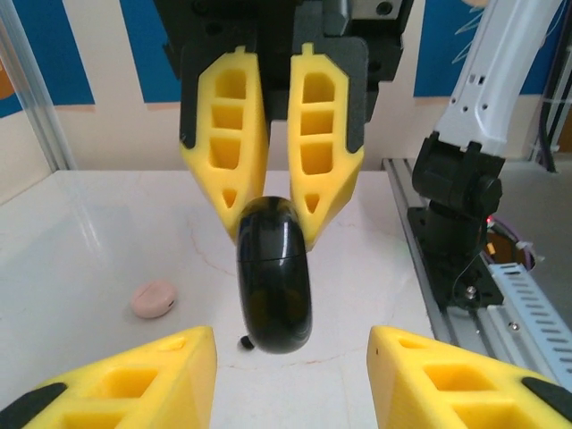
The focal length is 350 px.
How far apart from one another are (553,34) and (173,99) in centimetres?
69.9

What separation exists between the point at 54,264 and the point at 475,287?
1.762 ft

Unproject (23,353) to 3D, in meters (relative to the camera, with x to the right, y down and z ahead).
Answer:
(-0.268, 0.144, 0.355)

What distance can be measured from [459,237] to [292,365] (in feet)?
0.807

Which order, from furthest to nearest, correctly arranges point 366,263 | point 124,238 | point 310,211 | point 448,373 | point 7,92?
point 7,92
point 124,238
point 366,263
point 310,211
point 448,373

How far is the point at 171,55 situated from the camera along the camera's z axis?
5.83 inches

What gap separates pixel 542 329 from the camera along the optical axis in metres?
0.347

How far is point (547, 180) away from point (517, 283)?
1.065 ft

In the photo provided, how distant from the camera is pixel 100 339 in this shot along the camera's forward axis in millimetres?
366

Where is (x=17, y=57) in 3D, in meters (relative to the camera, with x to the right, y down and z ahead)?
(-0.531, -0.305, 0.687)

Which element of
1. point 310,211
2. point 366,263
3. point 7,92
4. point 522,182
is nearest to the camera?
point 310,211

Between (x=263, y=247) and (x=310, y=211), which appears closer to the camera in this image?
(x=263, y=247)

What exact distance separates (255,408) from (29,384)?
0.705 feet

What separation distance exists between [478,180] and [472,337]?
16.1 cm

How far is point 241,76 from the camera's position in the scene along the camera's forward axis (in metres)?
0.121

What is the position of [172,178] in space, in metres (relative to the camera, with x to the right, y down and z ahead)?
(-0.230, -0.068, 0.703)

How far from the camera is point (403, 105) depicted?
0.673 meters

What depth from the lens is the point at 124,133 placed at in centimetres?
76.6

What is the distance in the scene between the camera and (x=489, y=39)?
339 millimetres

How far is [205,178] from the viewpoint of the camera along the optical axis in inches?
4.63

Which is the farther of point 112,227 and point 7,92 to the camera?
point 7,92

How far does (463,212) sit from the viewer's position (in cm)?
38.5

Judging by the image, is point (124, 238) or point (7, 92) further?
point (7, 92)
